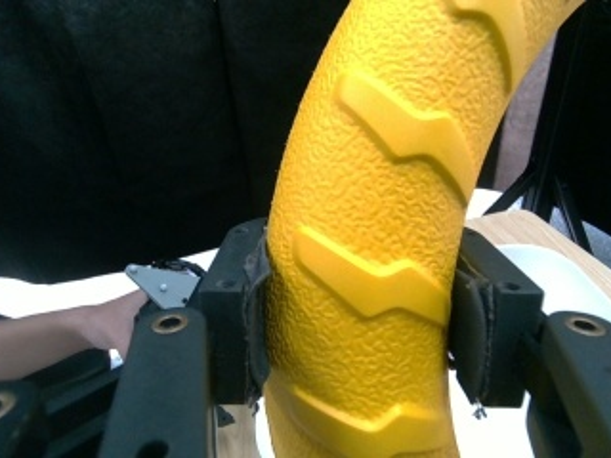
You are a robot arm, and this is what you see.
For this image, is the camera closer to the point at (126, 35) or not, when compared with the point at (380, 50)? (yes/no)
No.
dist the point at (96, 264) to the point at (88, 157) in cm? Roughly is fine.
Straight line: 40 cm.
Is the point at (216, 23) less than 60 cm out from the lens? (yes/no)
No.
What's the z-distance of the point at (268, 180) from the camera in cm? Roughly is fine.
I'd say 141 cm.
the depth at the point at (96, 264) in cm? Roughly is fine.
Looks like 142 cm.
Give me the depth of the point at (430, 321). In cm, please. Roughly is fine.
Roughly 8 cm.
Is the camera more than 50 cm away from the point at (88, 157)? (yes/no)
Yes.
